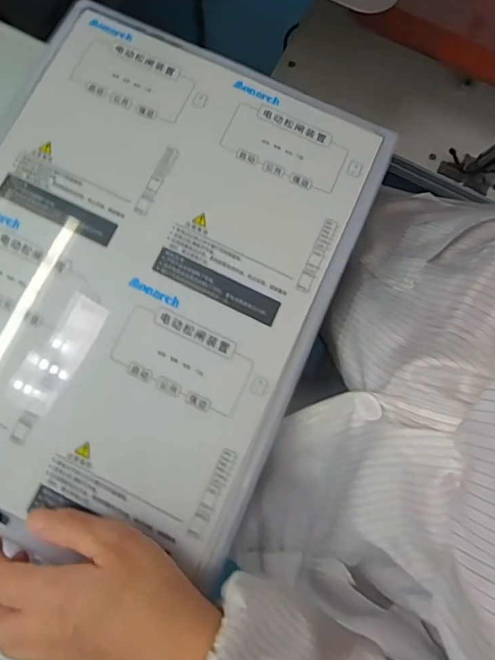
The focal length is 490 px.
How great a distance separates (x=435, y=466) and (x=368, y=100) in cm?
63.5

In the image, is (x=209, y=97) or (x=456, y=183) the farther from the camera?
(x=456, y=183)

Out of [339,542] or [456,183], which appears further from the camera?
[456,183]

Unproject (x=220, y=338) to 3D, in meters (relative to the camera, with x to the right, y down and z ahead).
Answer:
(-0.021, 0.001, 0.357)

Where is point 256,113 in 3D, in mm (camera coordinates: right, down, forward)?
(6, -177, 368)

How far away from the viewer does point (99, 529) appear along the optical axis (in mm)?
324

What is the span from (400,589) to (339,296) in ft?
0.680

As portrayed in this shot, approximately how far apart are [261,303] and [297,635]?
0.646 ft

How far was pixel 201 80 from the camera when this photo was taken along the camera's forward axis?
0.364 metres

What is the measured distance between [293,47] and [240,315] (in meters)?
0.564

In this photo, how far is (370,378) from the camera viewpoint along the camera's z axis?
0.355 m

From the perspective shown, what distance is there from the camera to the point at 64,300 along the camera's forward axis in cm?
34.6

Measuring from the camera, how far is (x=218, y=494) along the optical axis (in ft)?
1.158

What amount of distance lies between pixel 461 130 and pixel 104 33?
23.50 inches

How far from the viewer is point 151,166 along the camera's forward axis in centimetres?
35.6

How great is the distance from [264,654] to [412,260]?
0.918ft

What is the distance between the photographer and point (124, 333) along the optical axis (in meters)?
0.350

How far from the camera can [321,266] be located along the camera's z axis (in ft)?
1.199

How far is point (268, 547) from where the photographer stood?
1.536 ft

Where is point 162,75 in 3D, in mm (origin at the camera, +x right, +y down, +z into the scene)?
(-70, -209, 361)
